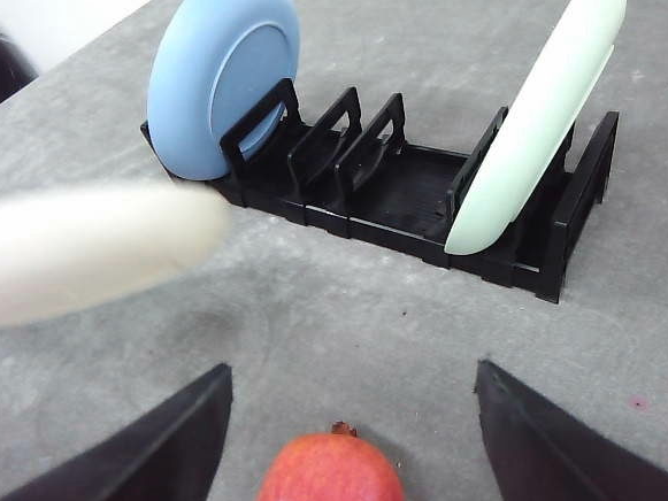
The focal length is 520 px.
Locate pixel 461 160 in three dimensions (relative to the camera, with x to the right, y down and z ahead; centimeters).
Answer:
(11.3, -8.0, 45.7)

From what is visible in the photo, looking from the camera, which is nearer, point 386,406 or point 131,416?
point 386,406

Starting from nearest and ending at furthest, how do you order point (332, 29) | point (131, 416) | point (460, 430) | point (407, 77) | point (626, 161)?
point (460, 430) → point (131, 416) → point (626, 161) → point (407, 77) → point (332, 29)

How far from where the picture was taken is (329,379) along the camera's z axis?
36.1 centimetres

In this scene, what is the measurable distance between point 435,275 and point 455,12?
422 millimetres

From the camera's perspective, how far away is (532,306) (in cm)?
35.8

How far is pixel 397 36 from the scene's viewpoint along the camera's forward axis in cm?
65.8

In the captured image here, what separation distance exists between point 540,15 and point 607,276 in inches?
15.25

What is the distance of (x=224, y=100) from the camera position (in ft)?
1.434

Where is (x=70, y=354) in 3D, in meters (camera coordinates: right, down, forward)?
(-0.216, 0.086, 0.437)

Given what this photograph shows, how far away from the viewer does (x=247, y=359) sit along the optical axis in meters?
0.390

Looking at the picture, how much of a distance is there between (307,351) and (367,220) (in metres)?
0.119

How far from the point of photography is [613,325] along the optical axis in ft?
1.097

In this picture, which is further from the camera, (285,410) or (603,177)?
(603,177)

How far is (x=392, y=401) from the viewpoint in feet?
1.112

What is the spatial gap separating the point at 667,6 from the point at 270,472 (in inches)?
24.48

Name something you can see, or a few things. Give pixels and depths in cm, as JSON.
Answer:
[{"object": "blue plate", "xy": [222, 79], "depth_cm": 42.1}, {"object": "white plate", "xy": [90, 251], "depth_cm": 29.6}, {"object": "pomegranate", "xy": [329, 485], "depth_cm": 24.3}]

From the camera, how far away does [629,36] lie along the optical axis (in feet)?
1.765
